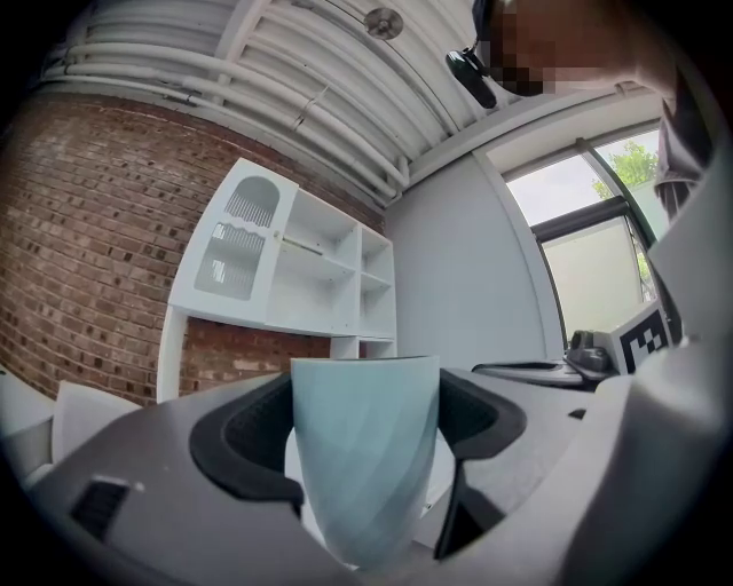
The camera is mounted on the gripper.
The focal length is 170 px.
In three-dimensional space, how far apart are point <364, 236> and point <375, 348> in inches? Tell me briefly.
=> Just about 27.7 inches.
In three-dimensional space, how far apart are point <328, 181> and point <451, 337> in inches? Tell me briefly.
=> Just about 60.9 inches.
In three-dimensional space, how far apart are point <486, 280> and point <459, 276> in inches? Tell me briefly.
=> Just about 6.9 inches.
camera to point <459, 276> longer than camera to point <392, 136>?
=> Nope.
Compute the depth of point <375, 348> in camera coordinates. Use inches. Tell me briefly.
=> Somewhere near 40.5 inches.
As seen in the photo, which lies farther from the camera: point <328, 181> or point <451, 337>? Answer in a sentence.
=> I'd go with point <328, 181>.
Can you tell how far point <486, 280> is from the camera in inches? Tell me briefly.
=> Somewhere near 36.5 inches.
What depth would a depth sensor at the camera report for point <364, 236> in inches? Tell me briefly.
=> 41.7 inches or so.
